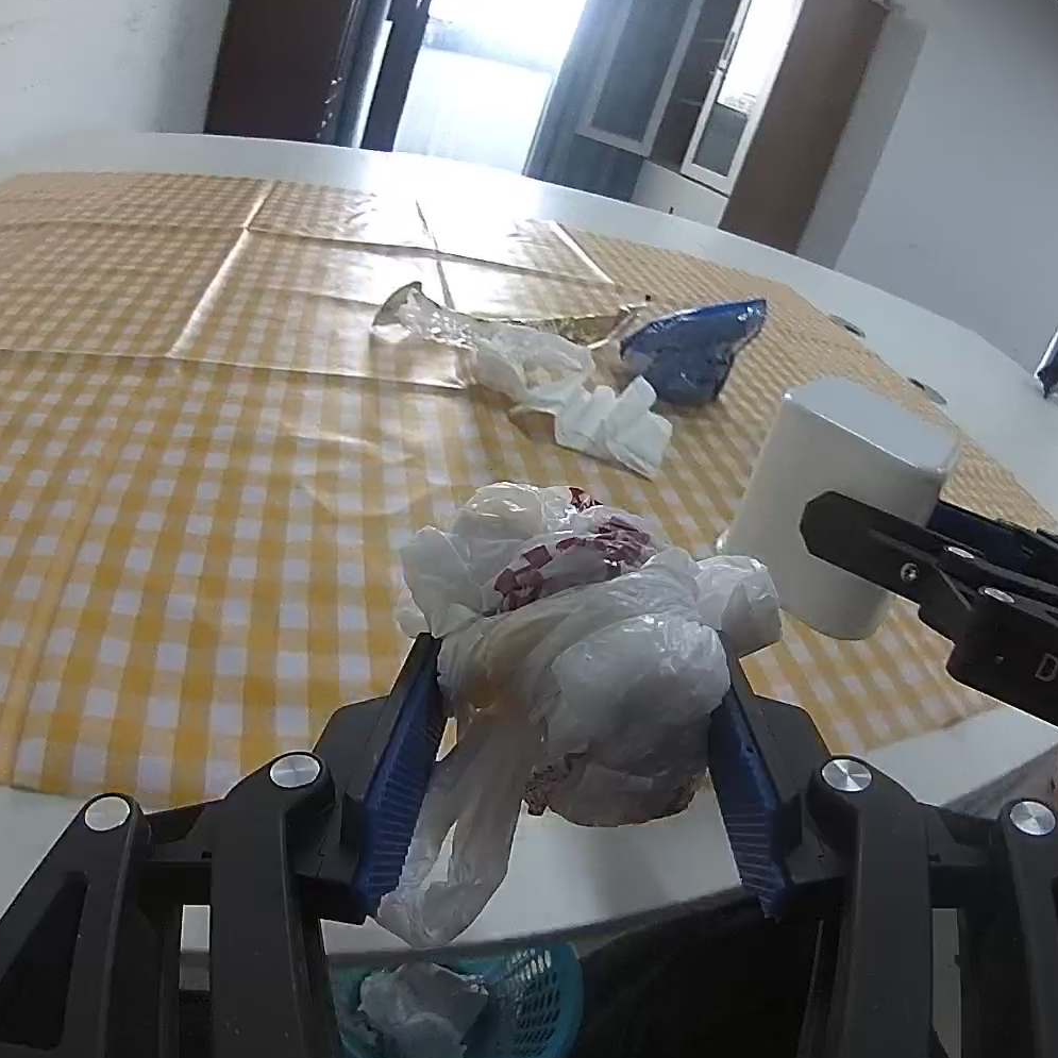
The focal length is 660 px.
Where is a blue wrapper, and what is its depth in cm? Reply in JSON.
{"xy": [700, 349], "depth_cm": 43.4}
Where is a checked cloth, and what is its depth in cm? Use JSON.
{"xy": [30, 450], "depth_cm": 22.9}
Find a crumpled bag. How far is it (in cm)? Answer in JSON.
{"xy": [593, 641], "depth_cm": 9.5}
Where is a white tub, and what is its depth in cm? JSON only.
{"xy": [788, 499], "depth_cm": 18.3}
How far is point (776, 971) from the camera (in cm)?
34.3
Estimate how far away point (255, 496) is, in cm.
26.1
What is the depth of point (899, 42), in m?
1.935
